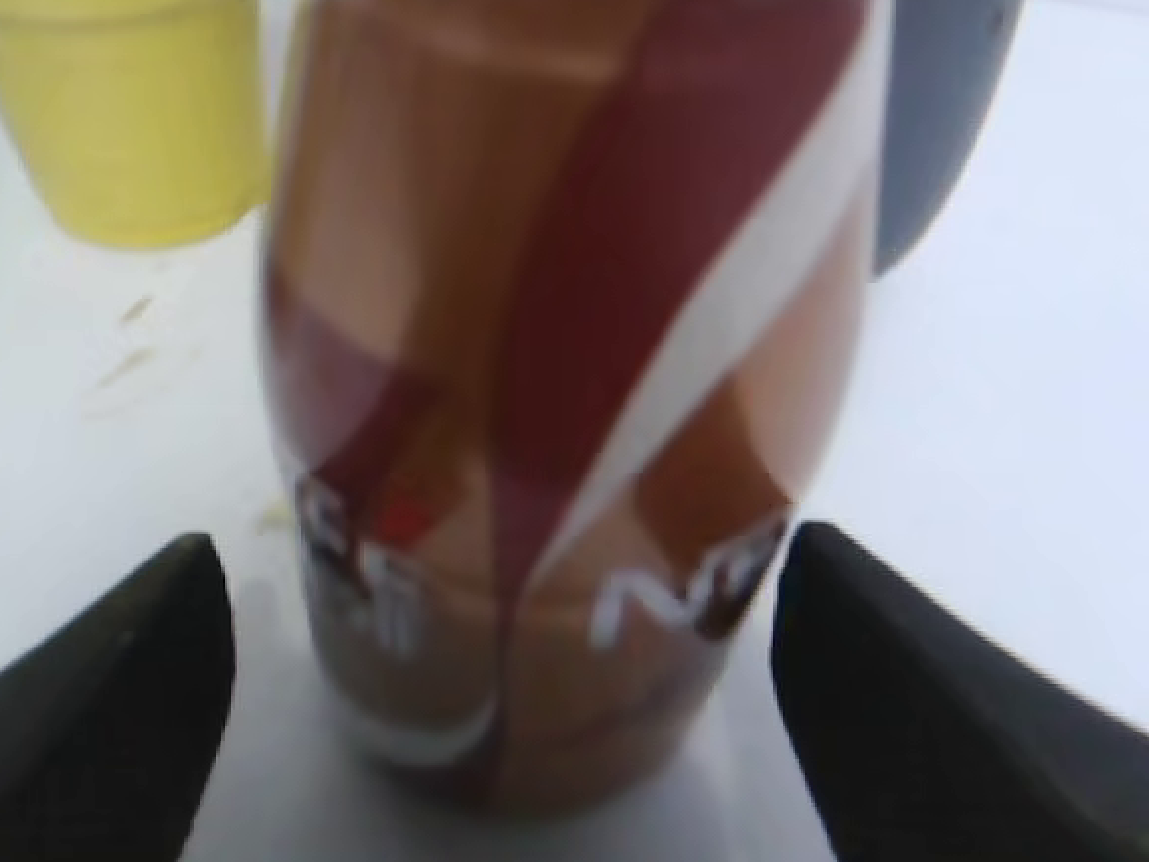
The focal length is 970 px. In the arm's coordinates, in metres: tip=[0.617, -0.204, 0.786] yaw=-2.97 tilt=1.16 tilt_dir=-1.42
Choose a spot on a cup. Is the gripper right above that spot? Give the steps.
Cup: pixel (123, 70)
Spot straight below the gripper: (499, 694)
Error right in the picture ≈ -0.065 m
Error up in the picture ≈ 0.091 m
Picture right, in the arm's axes = (cos(yaw), sin(yaw)) = (cos(-2.97), sin(-2.97)) = (-0.985, -0.171)
Picture up, in the arm's axes = (-sin(yaw), cos(yaw)) = (0.171, -0.985)
Move = error right · picture right + error up · picture up = -0.065 · (-0.985, -0.171) + 0.091 · (0.171, -0.985) = (0.080, -0.079) m
Goal = tip + move = (0.617, -0.204) + (0.080, -0.079) = (0.697, -0.283) m
Length of the move = √(0.080² + (-0.079)²) = 0.112 m
Lined up (within 0.02 m)? 0.112 ≥ 0.02, so no
